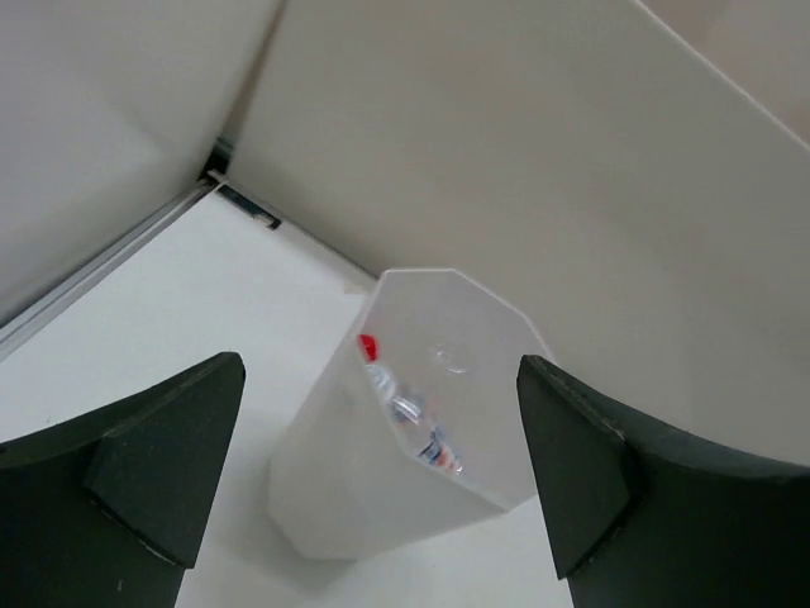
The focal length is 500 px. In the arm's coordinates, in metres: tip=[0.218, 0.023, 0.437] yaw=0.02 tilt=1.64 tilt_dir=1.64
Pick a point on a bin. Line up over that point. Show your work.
Bin: pixel (332, 495)
Where the gripper would land: below the picture
Error right in the picture ≈ 0.106 m
Error up in the picture ≈ 0.083 m
Picture right, in the arm's axes = (cos(yaw), sin(yaw)) = (cos(0.02), sin(0.02)) = (1.000, 0.020)
Picture up, in the arm's axes = (-sin(yaw), cos(yaw)) = (-0.020, 1.000)
Move = error right · picture right + error up · picture up = 0.106 · (1.000, 0.020) + 0.083 · (-0.020, 1.000) = (0.104, 0.085) m
New position = tip + move = (0.218, 0.023) + (0.104, 0.085) = (0.322, 0.108) m
Distance to move = √(0.104² + 0.085²) = 0.134 m
Lined up before the move (within 0.02 m)? 0.134 ≥ 0.02, so no
